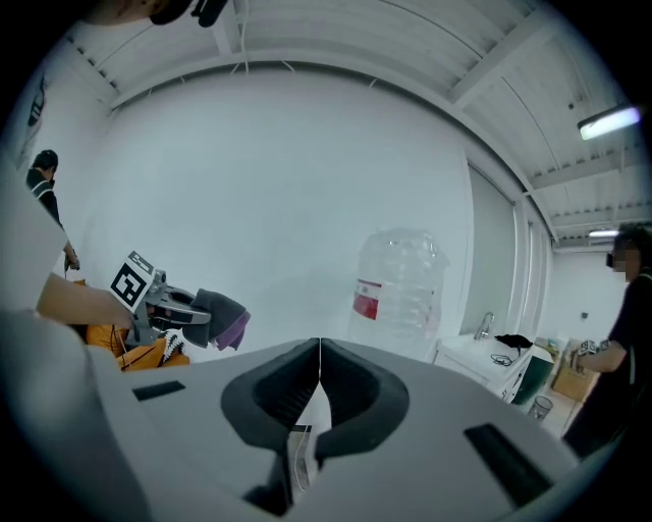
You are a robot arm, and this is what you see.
Q: Of the two, the spot at pixel (422, 202) and the bottle, which is closest to the camera? Answer in a sentence.
A: Between the spot at pixel (422, 202) and the bottle, the lens is nearest to the bottle.
Q: Is the spot at pixel (414, 285) more distant from the camera than 11 in?
A: Yes
Q: Please compute the straight-line distance between the spot at pixel (184, 285) and the spot at pixel (424, 295). Answer in a sentence.
A: The spot at pixel (184, 285) and the spot at pixel (424, 295) are 40 in apart.
